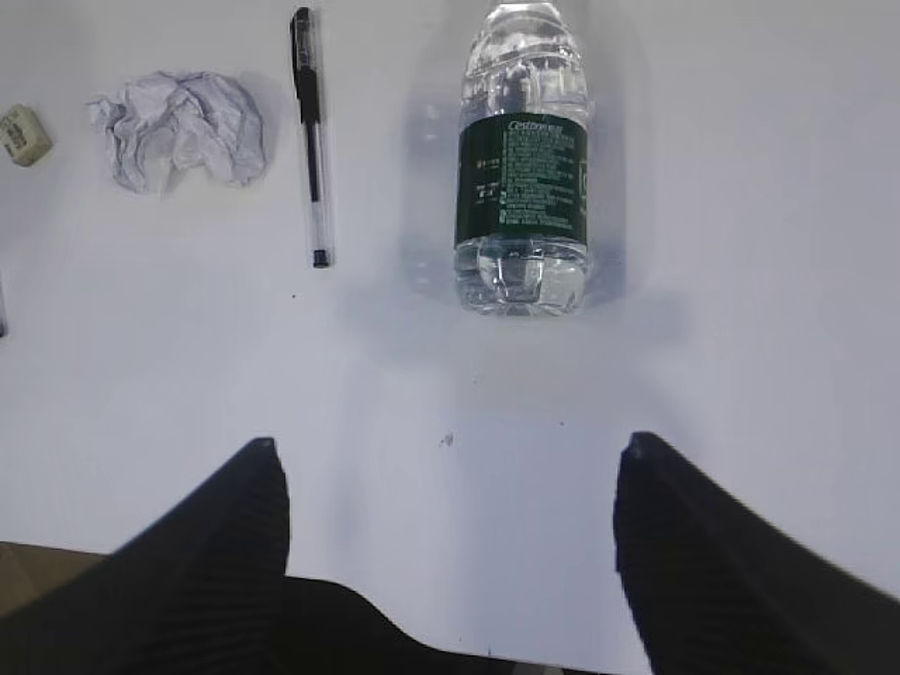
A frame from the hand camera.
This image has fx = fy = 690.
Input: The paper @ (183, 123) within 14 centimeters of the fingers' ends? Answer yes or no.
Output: no
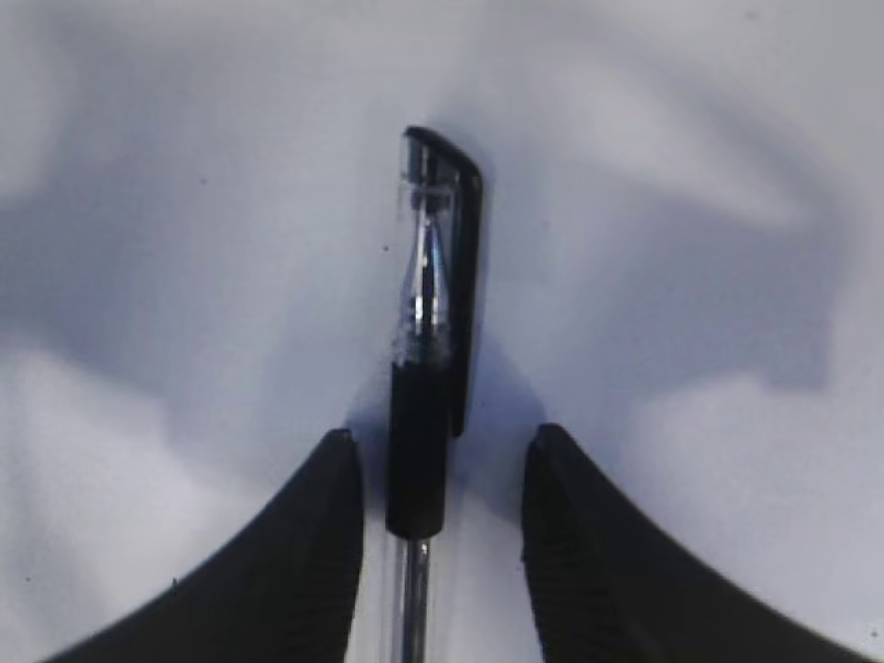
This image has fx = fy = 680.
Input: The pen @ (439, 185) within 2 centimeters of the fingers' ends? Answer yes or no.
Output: no
